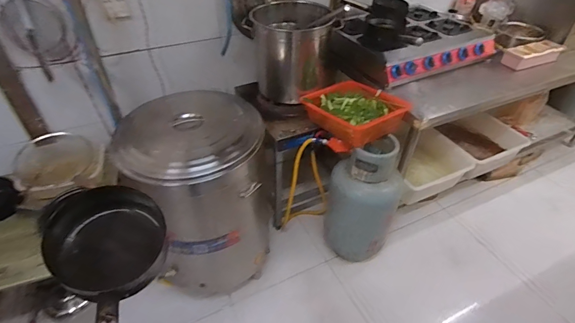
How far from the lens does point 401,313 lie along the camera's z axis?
1.571 m

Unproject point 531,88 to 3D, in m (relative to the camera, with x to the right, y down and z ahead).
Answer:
(1.178, -0.355, 1.680)

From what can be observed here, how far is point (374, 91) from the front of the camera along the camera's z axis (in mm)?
1486

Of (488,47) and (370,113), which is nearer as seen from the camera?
(370,113)

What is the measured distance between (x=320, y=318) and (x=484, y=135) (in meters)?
1.422

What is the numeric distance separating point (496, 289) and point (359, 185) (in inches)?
34.38

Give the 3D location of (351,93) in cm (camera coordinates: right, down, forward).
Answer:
(28.1, -29.8, 151.4)

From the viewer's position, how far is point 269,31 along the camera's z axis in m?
1.417

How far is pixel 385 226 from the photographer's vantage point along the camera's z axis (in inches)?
60.29

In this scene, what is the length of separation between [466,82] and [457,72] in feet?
0.637

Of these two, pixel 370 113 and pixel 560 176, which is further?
pixel 560 176

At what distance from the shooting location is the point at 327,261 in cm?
168.7

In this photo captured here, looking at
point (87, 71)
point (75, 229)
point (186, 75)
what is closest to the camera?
point (75, 229)

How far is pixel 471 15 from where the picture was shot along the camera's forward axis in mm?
2033

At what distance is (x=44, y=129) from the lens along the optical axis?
140.0cm

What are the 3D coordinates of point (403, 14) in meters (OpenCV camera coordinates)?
(0.595, -0.754, 1.784)

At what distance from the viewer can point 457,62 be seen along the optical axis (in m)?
1.578

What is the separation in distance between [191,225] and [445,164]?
1364 mm

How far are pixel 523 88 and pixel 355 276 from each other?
120.2 centimetres

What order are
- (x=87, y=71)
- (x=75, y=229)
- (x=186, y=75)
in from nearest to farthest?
(x=75, y=229) < (x=87, y=71) < (x=186, y=75)

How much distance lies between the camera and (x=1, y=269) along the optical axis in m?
1.142

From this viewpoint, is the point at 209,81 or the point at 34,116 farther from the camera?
the point at 209,81

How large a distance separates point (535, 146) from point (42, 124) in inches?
105.86
